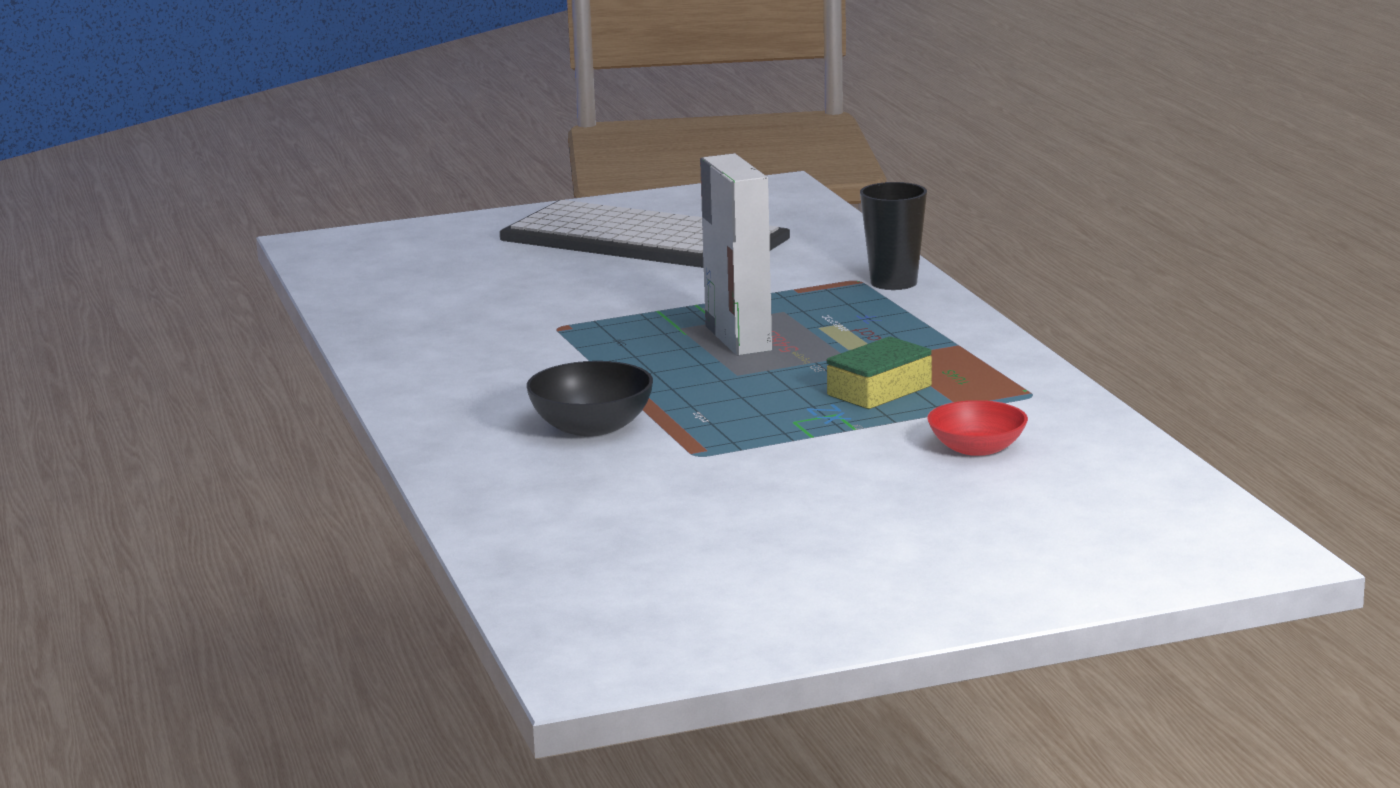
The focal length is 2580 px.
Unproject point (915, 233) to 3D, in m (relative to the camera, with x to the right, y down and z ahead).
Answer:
(0.224, -0.167, 2.688)

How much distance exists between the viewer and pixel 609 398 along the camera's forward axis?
94.43 inches

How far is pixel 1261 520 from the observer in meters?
2.120

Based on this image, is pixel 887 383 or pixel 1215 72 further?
pixel 1215 72

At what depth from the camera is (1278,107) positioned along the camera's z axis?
18.716 feet

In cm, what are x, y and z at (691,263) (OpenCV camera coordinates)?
(-0.9, -14.2, 280.3)

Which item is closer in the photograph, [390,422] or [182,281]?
[390,422]

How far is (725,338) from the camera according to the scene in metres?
2.558

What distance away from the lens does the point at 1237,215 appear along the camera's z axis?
4.957 m

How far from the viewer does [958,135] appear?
5.570 meters

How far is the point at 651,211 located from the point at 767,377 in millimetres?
526

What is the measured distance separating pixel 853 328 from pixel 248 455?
5.273ft

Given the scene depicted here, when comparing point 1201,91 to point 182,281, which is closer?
point 182,281

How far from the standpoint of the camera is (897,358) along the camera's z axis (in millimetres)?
2401

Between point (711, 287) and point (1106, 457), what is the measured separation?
497mm

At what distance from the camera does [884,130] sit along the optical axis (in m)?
5.629

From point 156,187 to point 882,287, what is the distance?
300.5 cm
